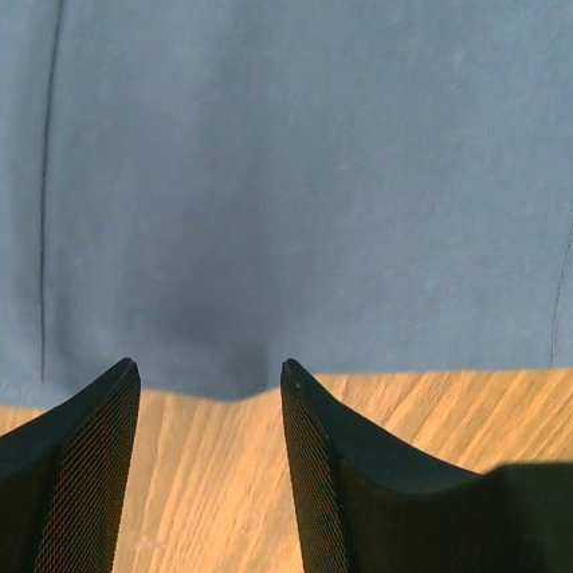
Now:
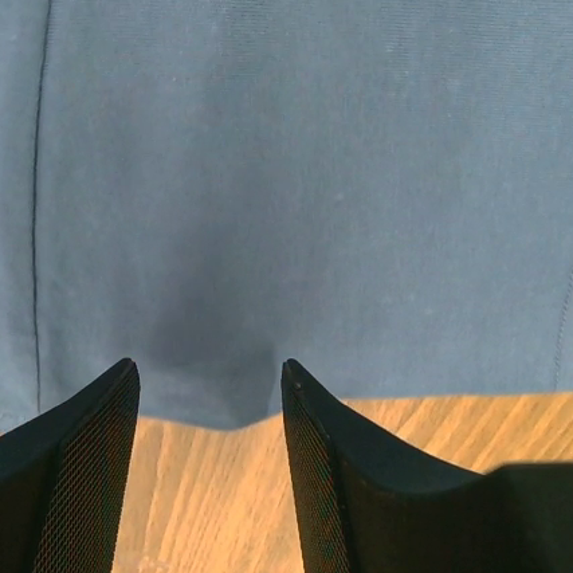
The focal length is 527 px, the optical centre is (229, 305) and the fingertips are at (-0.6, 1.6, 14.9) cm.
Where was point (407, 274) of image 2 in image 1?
[407, 246]
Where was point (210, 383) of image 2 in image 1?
[212, 353]
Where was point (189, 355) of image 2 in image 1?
[192, 326]
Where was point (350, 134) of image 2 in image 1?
[356, 104]
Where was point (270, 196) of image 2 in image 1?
[276, 165]
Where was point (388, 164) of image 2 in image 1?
[391, 135]
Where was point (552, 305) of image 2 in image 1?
[549, 279]
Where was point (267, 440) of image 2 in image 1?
[268, 417]
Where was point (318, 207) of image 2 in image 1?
[323, 176]
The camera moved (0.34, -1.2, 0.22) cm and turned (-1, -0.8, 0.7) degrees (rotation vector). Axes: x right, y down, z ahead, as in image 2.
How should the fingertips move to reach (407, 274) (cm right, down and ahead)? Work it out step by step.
Match in image 1: (407, 246)
Lens distortion: small
With the camera's turn undone = (407, 246) rotated by (1, 0.8, -0.7) degrees = (415, 234)
Parallax in y = 234 - 274 = -40 px
Pixels from centre = 234 - 305 = -71 px
Depth = (focal length * move down - pixels from centre * move ahead) / parallax = (527 * (-1.2) - (-71) * 0.22) / (-40) = (-632.4 - (-15.62)) / (-40) = -616.78 / (-40) = 15.4 cm
Right of the camera = (x - centre x) * depth / focal length = (407 - 229) * 15.4 / 527 = 5.2 cm
Down from the camera = (y - centre y) * depth / focal length = (274 - 305) * 15.4 / 527 = -0.9 cm
Offset = (right, down, depth) - fingertips = (5.2, -0.9, 15.4) - (-0.6, 1.6, 14.9) = (5.8, -2.5, 0.5) cm
Would the fingertips close on that exact spot? no
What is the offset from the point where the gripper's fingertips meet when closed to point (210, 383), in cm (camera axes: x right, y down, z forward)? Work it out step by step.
Match in image 1: (212, 353)
Lens distortion: small
With the camera's turn undone = (212, 353) rotated by (1, 0.8, -0.7) degrees = (220, 344)
Parallax in y = 344 - 383 = -39 px
Pixels from centre = 344 - 305 = 39 px
Depth = (focal length * move down - pixels from centre * move ahead) / parallax = (527 * (-1.2) - 39 * 0.22) / (-39) = (-632.4 - 8.58) / (-39) = -640.98 / (-39) = 16.4 cm
Right of the camera = (x - centre x) * depth / focal length = (210 - 229) * 16.4 / 527 = -0.6 cm
Down from the camera = (y - centre y) * depth / focal length = (383 - 305) * 16.4 / 527 = 2.4 cm
Offset = (right, down, depth) - fingertips = (-0.6, 2.4, 16.4) - (-0.6, 1.6, 14.9) = (0.0, 0.8, 1.5) cm
Would the fingertips close on that exact spot? maybe
